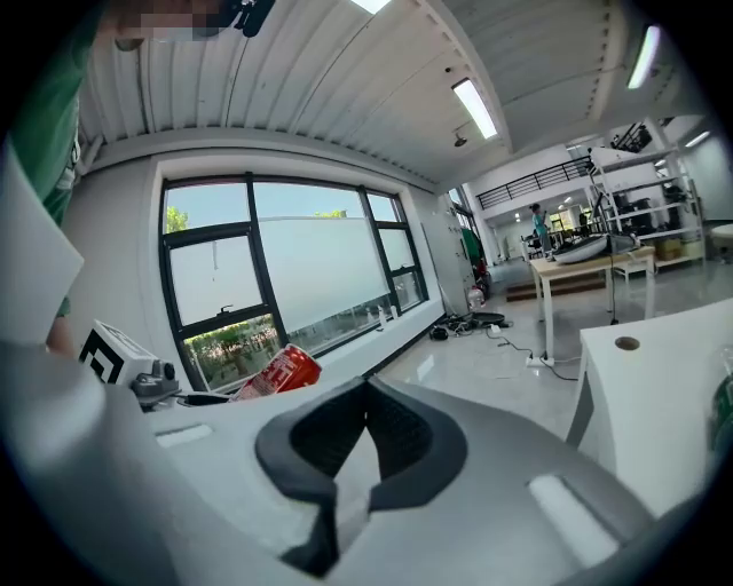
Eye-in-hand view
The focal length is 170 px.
Query: Tell me by how much pixel (302,318) is farther from the camera than the can @ (274,373). (Unit: meters) Roughly is fine.
Result: About 1.6 m.
Query: Tell me by how much pixel (406,263) is farther from the camera than pixel (314,208). (Unit: meters) Roughly is fine.
Result: About 0.9 m.
Query: Tell me by how much pixel (443,267) is farther from the camera than pixel (399,363). (Unit: meters) Roughly is fine.
Result: About 0.8 m.
Query: Tell me by how much pixel (370,238) is farther from the camera than pixel (332,255). (Unit: meters) Roughly is fine.
Result: About 0.4 m.
